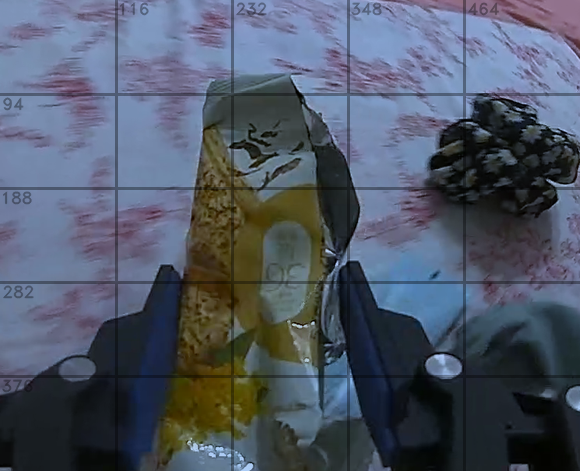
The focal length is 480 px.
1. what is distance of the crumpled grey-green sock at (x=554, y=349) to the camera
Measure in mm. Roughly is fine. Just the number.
174
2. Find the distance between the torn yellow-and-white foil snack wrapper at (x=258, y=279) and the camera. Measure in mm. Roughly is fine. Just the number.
114
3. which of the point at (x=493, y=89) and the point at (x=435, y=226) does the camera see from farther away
point at (x=493, y=89)
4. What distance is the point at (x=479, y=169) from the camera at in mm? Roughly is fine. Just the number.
219
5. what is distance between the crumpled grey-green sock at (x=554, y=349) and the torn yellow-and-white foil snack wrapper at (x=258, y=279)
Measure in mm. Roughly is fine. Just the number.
137
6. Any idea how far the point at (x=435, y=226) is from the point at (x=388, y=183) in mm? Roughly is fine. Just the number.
33
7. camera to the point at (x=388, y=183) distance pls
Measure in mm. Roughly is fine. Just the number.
241
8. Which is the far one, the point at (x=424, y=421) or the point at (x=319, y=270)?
point at (x=319, y=270)
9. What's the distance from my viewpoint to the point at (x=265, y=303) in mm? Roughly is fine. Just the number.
112
